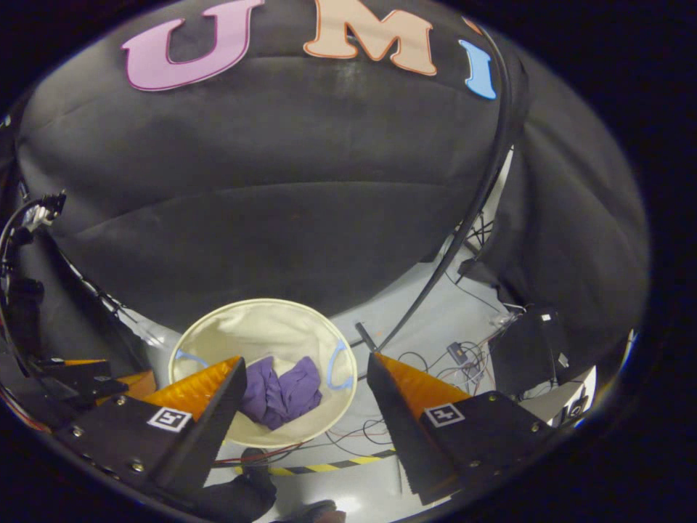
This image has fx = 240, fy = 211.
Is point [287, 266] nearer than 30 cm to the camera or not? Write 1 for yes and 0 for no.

0

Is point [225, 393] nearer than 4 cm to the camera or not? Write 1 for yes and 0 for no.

0

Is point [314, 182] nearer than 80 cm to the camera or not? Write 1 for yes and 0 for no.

1

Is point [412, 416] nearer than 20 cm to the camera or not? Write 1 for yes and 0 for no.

1

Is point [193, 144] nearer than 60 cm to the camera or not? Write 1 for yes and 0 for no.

1

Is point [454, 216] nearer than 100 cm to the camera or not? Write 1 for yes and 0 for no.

1

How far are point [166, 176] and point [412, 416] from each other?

~51.6 cm.

